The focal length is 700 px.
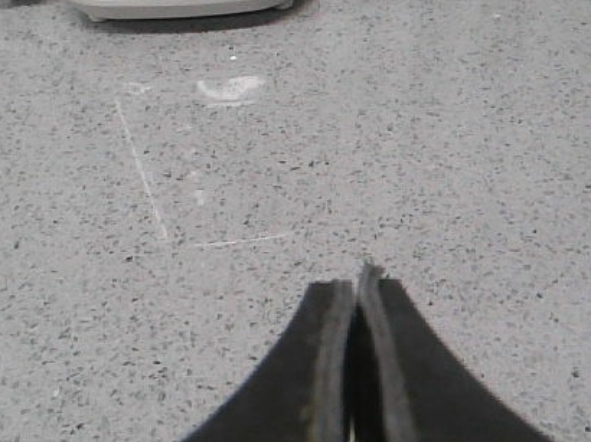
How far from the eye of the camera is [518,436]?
0.074 metres

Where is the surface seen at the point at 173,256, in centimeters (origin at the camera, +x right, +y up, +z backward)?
(-4.9, -1.4, -29.1)

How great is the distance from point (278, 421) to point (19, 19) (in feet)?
1.347

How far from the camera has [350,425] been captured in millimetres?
99

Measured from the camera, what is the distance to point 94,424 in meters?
0.245

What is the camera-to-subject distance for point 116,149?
34.0 centimetres

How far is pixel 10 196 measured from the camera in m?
0.324

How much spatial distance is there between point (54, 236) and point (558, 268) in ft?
0.671

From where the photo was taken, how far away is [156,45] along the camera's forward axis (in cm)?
40.0

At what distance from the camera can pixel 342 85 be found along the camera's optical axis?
36.1 centimetres

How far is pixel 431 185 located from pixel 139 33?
0.668 ft

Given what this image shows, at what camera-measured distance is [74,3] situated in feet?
1.304

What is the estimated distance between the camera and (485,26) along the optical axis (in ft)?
1.278

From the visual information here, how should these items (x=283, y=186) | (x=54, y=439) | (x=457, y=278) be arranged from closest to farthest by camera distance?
(x=54, y=439) → (x=457, y=278) → (x=283, y=186)

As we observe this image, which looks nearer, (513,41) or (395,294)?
(395,294)

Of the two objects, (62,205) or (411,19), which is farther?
(411,19)

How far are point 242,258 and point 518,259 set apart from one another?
10.9 centimetres

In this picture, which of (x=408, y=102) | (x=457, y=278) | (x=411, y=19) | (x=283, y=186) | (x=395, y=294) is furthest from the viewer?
(x=411, y=19)

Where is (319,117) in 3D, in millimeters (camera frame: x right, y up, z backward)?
(12, 51, -345)

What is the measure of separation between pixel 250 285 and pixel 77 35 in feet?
0.712

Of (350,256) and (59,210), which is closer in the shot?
(350,256)

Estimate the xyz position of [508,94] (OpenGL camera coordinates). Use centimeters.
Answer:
(10.7, 6.4, -34.6)

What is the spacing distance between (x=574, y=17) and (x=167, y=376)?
0.297m
